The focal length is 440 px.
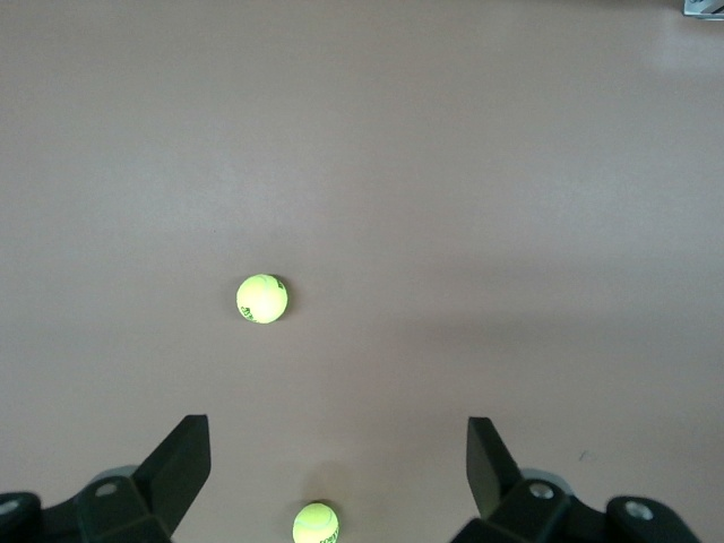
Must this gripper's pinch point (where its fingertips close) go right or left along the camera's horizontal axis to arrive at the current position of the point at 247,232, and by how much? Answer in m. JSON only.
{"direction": "left", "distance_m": 0.161}

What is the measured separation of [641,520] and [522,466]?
0.663 metres

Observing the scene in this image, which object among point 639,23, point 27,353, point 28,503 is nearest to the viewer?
point 28,503

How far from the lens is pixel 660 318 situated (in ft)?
2.155

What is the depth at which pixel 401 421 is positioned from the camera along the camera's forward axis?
671 mm

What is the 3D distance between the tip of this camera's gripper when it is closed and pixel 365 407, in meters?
0.522

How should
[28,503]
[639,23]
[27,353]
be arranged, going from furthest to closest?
[27,353] → [639,23] → [28,503]

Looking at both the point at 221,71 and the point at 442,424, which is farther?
the point at 442,424

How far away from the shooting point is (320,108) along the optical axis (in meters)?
0.617

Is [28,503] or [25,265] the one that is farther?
[25,265]

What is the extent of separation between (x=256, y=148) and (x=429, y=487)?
0.575 m

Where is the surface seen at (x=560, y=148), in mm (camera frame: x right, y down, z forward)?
(280, -184, 627)

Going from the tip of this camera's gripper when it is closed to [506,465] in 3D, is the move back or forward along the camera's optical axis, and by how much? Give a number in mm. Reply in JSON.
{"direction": "back", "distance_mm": 46}

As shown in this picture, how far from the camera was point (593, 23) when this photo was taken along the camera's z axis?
608mm

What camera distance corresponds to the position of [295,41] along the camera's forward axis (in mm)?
607

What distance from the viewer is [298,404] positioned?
2.185ft

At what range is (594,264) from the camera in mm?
646

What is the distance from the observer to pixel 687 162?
632mm

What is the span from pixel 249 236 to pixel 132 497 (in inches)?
21.85

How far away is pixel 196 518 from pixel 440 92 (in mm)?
747

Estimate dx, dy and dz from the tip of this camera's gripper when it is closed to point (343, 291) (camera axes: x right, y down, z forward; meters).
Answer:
(-0.022, -0.040, 0.483)

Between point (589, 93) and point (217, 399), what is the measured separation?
706 mm

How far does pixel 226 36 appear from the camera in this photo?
60.5 centimetres

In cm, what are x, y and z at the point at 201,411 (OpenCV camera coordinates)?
(-25.0, 20.6, 66.6)

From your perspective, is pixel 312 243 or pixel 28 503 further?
pixel 312 243

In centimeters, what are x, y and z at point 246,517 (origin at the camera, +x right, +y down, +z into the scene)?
(-18.9, 38.1, 68.8)

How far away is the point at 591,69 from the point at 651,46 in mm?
88
